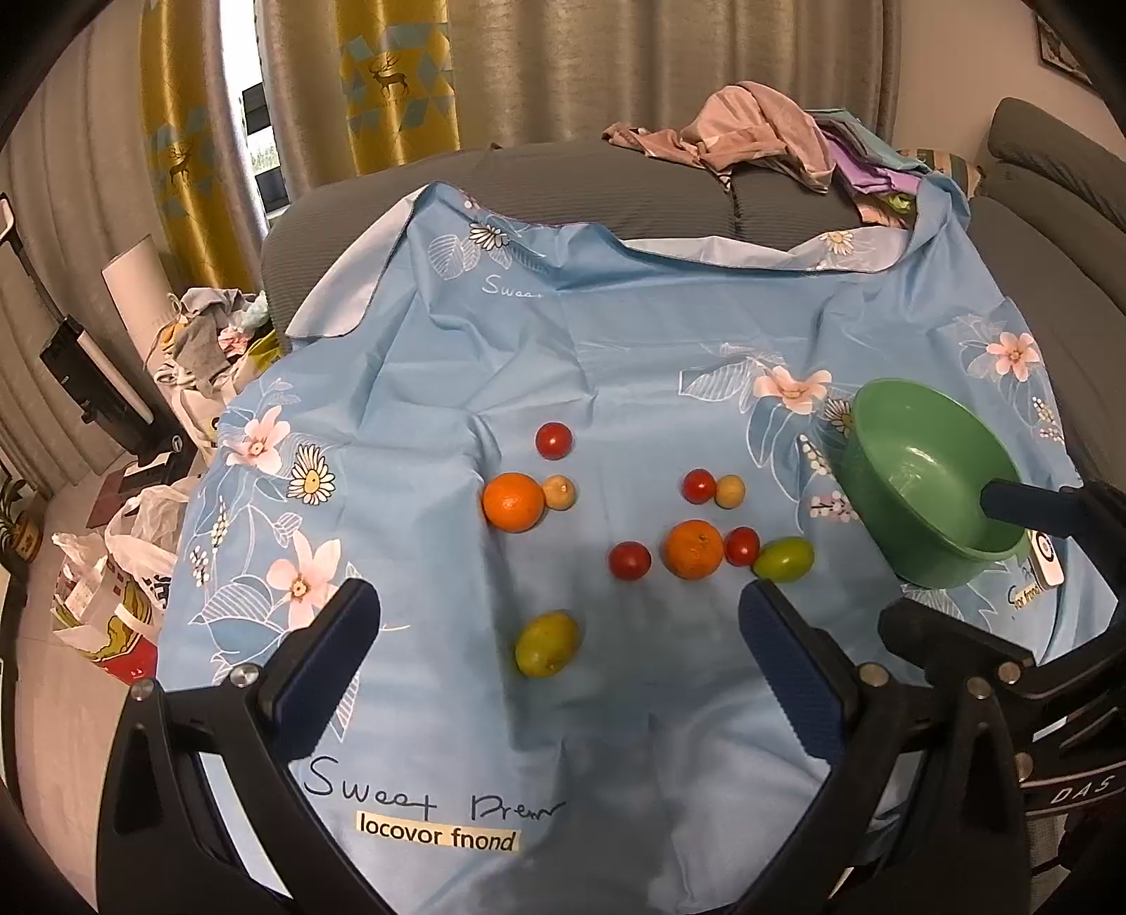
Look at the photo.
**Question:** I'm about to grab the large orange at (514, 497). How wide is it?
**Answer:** 46mm.

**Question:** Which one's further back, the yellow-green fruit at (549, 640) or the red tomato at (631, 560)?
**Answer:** The red tomato.

